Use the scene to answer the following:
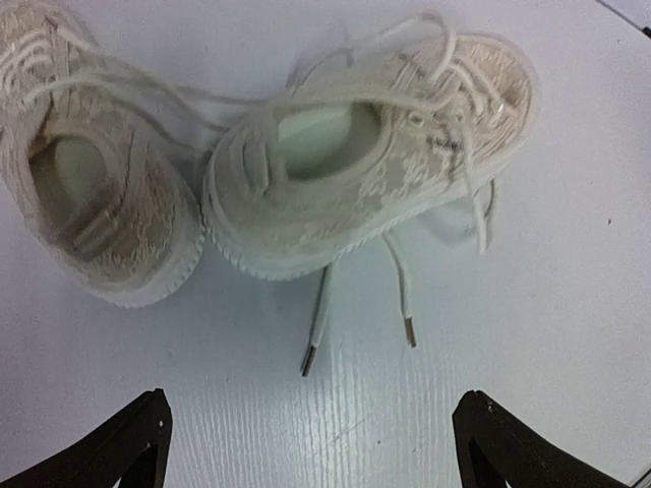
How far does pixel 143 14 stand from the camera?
0.198 m

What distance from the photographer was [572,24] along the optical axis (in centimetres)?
29.3

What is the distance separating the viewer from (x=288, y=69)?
0.210m

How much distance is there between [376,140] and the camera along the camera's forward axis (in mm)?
139

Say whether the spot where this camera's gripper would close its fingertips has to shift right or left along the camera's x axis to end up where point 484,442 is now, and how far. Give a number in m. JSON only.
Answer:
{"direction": "right", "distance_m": 0.045}

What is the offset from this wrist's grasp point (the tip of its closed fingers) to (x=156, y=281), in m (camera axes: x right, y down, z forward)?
(-0.072, -0.033, 0.048)

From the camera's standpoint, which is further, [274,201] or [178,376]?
[178,376]

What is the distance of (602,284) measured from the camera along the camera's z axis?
23.8 cm

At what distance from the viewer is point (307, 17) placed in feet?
0.721

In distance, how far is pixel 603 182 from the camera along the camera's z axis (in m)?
0.256

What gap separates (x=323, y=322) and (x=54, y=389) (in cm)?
17.4

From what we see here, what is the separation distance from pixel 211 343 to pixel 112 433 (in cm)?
11.5

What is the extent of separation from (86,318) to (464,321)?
9.15 inches

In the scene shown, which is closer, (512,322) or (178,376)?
(178,376)

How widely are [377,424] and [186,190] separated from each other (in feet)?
0.563

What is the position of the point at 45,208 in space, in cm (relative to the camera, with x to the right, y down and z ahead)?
(-10.4, -1.1, 10.4)

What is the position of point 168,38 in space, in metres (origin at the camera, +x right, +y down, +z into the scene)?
(-0.104, -0.139, 0.199)

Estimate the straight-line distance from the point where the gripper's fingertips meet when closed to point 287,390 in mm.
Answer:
96

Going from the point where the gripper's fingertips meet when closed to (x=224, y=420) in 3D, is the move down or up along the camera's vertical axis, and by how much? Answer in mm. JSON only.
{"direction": "down", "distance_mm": 52}

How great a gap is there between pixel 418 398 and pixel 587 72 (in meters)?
0.389

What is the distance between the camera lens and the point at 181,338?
176 mm

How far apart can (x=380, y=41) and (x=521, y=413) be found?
0.980 feet

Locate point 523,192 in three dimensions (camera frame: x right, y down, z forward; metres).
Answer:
(0.158, -0.034, 0.231)

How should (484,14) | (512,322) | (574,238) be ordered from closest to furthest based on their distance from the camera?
1. (512,322)
2. (574,238)
3. (484,14)

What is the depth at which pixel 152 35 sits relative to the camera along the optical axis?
19.7 cm

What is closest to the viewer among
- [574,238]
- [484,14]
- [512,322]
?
[512,322]
